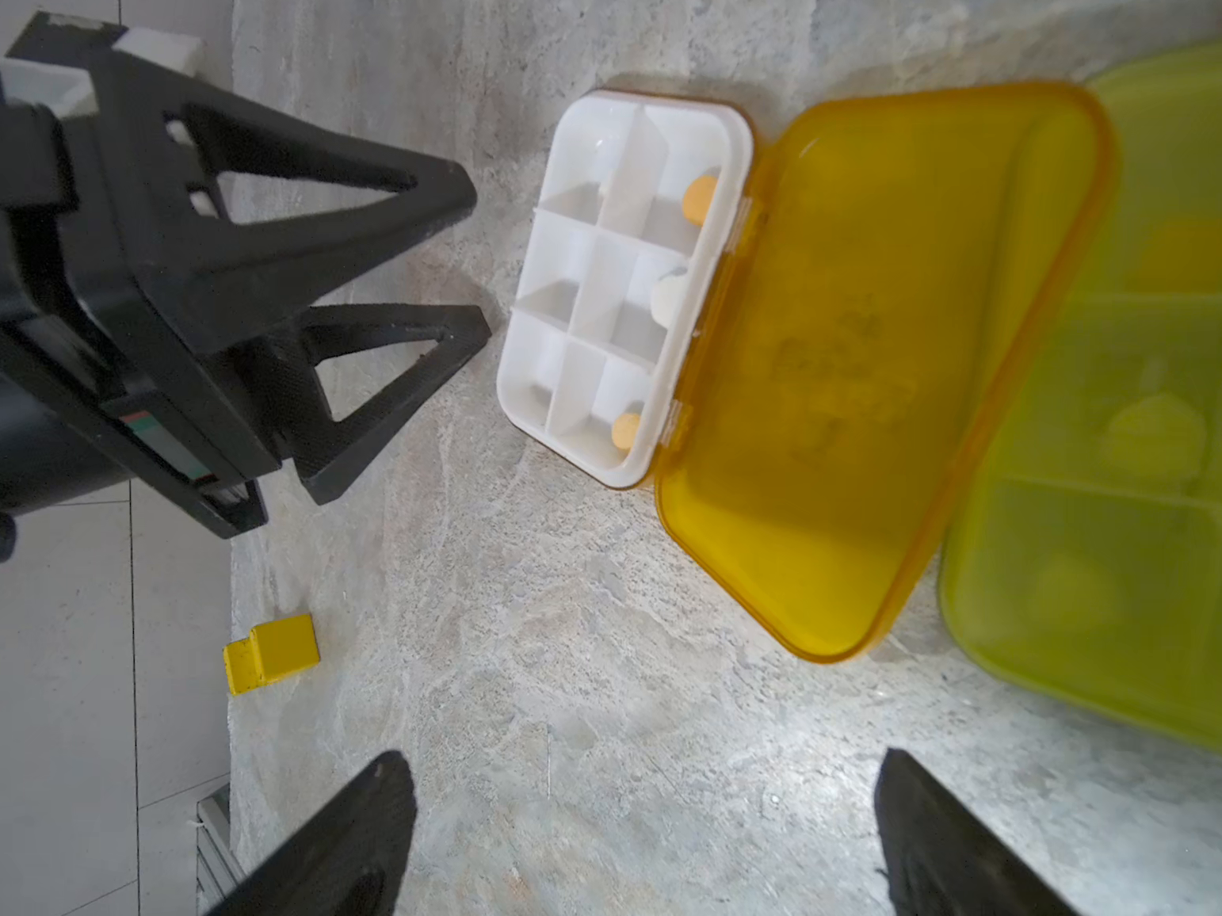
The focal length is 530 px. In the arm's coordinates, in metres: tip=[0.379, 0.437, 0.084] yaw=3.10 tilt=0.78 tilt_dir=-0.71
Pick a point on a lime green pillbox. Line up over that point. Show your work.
Lime green pillbox: at (1215, 417)
Going straight down, the gripper lands at: (782, 666)
Error right in the image ≈ 0.077 m
Error up in the image ≈ 0.059 m
Image right, in the arm's axes = (cos(yaw), sin(yaw)) = (cos(3.10), sin(3.10)) = (-0.999, 0.042)
Image up, in the arm's axes = (-sin(yaw), cos(yaw)) = (-0.042, -0.999)
Move = error right · image right + error up · image up = 0.077 · (-0.999, 0.042) + 0.059 · (-0.042, -0.999) = (-0.079, -0.056) m
New position = tip + move = (0.379, 0.437) + (-0.079, -0.056) = (0.300, 0.381) m
Length of the move = √((-0.079)² + (-0.056)²) = 0.097 m
Lined up before the move (within 0.02 m)? 0.097 ≥ 0.02, so no
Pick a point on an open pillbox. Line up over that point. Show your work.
Open pillbox: at (623, 295)
Going straight down, the gripper lands at: (782, 666)
Error right in the image ≈ -0.051 m
Error up in the image ≈ 0.102 m
Image right, in the arm's axes = (cos(yaw), sin(yaw)) = (cos(3.10), sin(3.10)) = (-0.999, 0.042)
Image up, in the arm's axes = (-sin(yaw), cos(yaw)) = (-0.042, -0.999)
Move = error right · image right + error up · image up = -0.051 · (-0.999, 0.042) + 0.102 · (-0.042, -0.999) = (0.047, -0.104) m
New position = tip + move = (0.379, 0.437) + (0.047, -0.104) = (0.426, 0.333) m
Length of the move = √(0.047² + (-0.104)²) = 0.114 m
Lined up before the move (within 0.02 m)? 0.114 ≥ 0.02, so no
